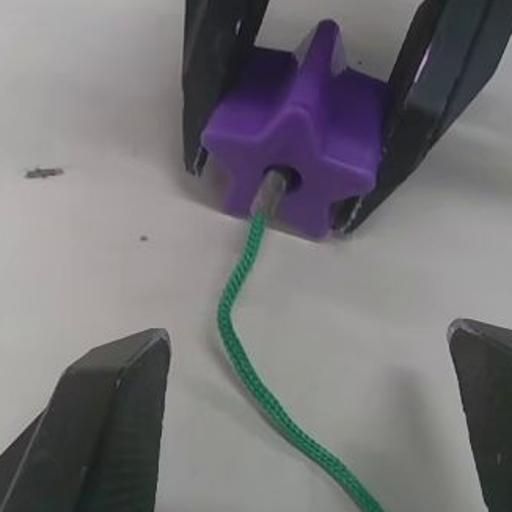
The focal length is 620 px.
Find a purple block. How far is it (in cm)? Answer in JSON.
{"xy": [299, 110], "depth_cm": 11.2}
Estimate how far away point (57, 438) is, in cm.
6.6
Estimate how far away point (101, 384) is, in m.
0.073
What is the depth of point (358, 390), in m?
0.115
